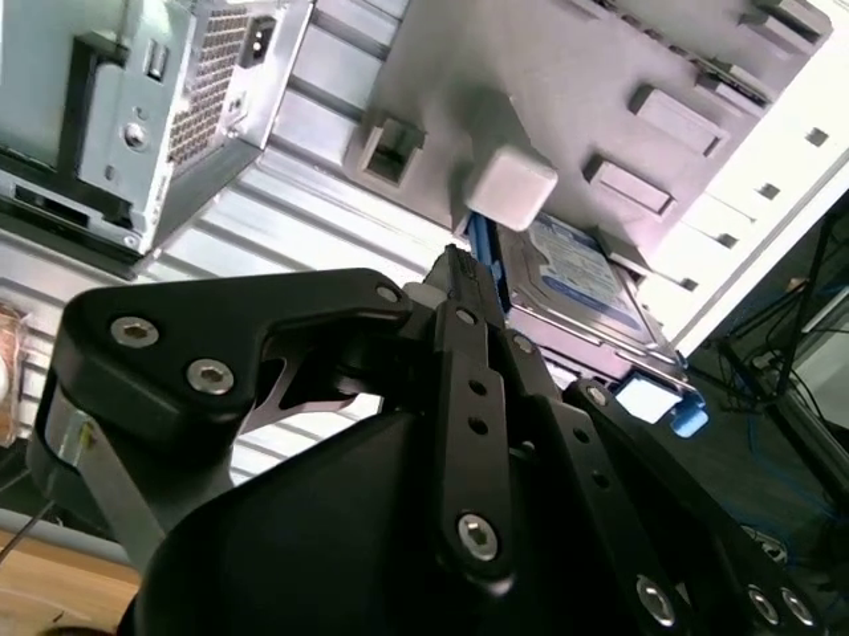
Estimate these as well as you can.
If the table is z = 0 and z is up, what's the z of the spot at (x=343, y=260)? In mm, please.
0 mm
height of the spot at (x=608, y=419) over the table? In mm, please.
258 mm
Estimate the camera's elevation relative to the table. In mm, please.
345 mm
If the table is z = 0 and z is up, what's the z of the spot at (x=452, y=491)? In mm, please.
297 mm
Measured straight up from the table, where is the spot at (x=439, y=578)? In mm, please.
308 mm
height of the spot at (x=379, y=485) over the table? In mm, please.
293 mm
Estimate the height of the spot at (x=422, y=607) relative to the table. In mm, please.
311 mm
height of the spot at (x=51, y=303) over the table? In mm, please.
0 mm
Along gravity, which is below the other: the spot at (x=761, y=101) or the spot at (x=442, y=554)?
the spot at (x=761, y=101)
